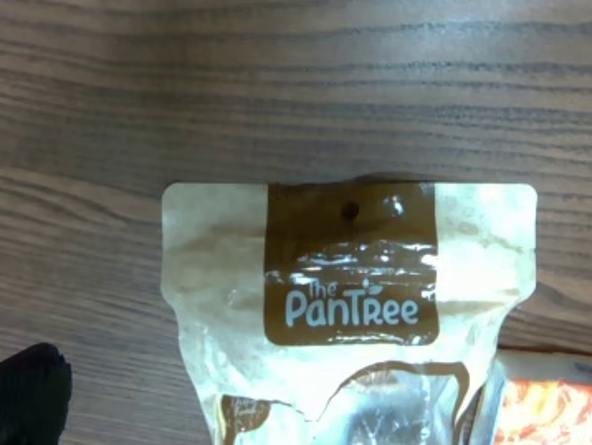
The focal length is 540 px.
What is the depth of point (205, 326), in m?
0.220
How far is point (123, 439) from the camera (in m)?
0.262
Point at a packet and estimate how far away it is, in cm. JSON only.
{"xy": [549, 392], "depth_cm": 22.6}
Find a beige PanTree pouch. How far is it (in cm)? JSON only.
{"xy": [344, 285], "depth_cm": 21.2}
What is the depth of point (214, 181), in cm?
22.1
